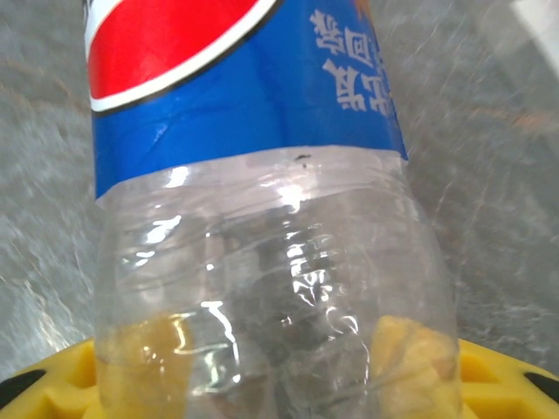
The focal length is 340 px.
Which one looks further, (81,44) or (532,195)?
(81,44)

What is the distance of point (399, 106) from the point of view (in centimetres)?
15.7

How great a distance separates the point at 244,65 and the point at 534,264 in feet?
0.447

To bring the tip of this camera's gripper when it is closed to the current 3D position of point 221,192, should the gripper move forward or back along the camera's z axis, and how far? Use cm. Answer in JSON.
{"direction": "back", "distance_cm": 2.9}

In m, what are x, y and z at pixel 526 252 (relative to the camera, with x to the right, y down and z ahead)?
(0.096, 0.018, 0.134)

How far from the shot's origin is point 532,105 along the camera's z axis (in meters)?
0.156

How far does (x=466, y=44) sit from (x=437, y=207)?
9.0 cm

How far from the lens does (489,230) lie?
13.7cm

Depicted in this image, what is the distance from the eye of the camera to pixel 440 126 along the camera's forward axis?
0.153 metres

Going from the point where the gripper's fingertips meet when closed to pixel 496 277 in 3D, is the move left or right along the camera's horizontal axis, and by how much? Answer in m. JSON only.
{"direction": "right", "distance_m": 0.082}

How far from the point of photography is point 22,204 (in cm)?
14.1

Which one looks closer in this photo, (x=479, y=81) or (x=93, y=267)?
(x=93, y=267)

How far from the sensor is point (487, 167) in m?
0.146

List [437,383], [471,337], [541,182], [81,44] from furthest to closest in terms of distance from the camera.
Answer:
[81,44] → [541,182] → [471,337] → [437,383]

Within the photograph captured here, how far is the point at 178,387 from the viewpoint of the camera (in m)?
0.057

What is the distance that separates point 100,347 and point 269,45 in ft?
0.223

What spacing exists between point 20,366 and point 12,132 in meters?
0.100

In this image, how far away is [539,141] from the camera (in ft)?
0.493

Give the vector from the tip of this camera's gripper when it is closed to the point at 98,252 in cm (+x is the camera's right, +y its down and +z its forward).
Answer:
(-7.4, -1.7, 4.1)

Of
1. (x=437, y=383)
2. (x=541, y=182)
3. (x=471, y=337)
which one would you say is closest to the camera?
(x=437, y=383)

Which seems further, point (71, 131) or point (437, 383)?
point (71, 131)

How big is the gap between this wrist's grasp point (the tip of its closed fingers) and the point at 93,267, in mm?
85

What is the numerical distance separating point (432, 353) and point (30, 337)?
136 millimetres

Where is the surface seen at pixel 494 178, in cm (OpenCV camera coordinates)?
(9.0, -1.2, 14.5)

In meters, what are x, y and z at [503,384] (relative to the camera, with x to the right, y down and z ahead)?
(0.039, 0.032, 0.060)

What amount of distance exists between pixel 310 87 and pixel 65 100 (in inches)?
5.66

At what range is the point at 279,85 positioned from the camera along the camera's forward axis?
64 millimetres
